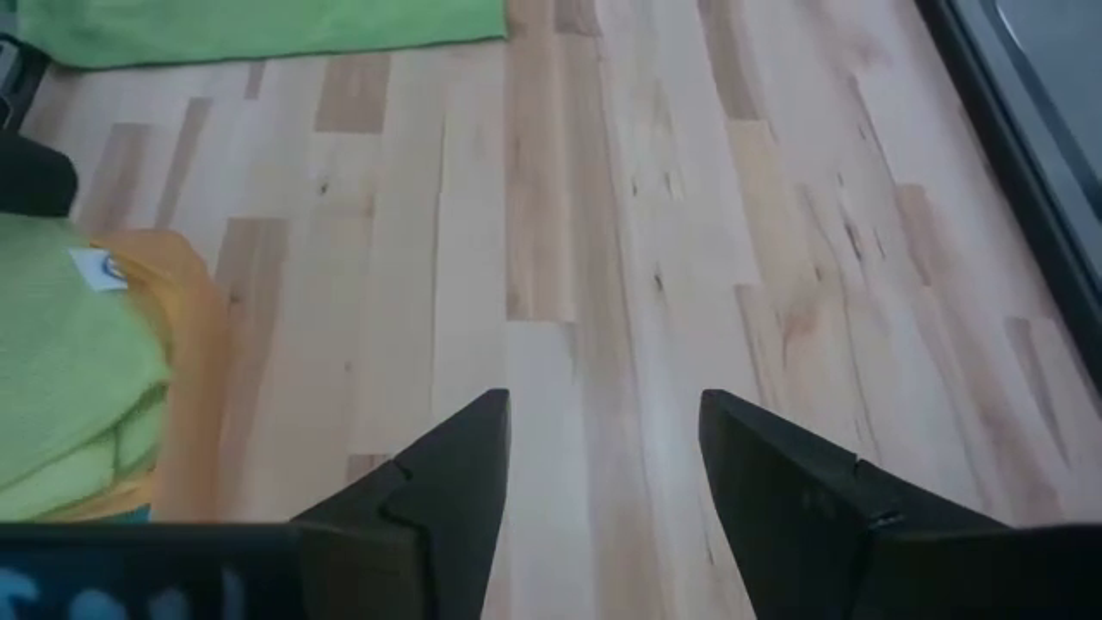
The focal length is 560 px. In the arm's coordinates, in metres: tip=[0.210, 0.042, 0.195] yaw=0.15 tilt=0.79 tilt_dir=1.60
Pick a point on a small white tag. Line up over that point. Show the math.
Small white tag: pixel (97, 267)
Spot straight below the gripper: (524, 507)
Gap right in the picture: about -0.206 m
Gap up in the picture: about 0.095 m
Picture right, in the arm's axes = (cos(yaw), sin(yaw)) = (cos(0.15), sin(0.15)) = (0.989, 0.149)
Picture up, in the arm's axes = (-sin(yaw), cos(yaw)) = (-0.149, 0.989)
Move = gap right * picture right + gap up * picture up = -0.206 * (0.989, 0.149) + 0.095 * (-0.149, 0.989) = (-0.218, 0.063) m
Goal = tip + move = (0.210, 0.042) + (-0.218, 0.063) = (-0.008, 0.105) m
Distance to move = sqrt((-0.218)^2 + 0.063^2) = 0.227 m
Lined up to begin with (within 0.02 m)? 0.227 >= 0.02, so no
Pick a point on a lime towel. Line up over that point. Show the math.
Lime towel: pixel (81, 359)
Spot straight below the gripper: (524, 507)
Gap right in the picture: about -0.207 m
Gap up in the picture: about 0.055 m
Picture right, in the arm's axes = (cos(yaw), sin(yaw)) = (cos(0.15), sin(0.15)) = (0.989, 0.149)
Picture up, in the arm's axes = (-sin(yaw), cos(yaw)) = (-0.149, 0.989)
Move = gap right * picture right + gap up * picture up = -0.207 * (0.989, 0.149) + 0.055 * (-0.149, 0.989) = (-0.213, 0.024) m
Goal = tip + move = (0.210, 0.042) + (-0.213, 0.024) = (-0.003, 0.066) m
Distance to move = sqrt((-0.213)^2 + 0.024^2) = 0.214 m
Lined up to begin with (within 0.02 m)? 0.214 >= 0.02, so no
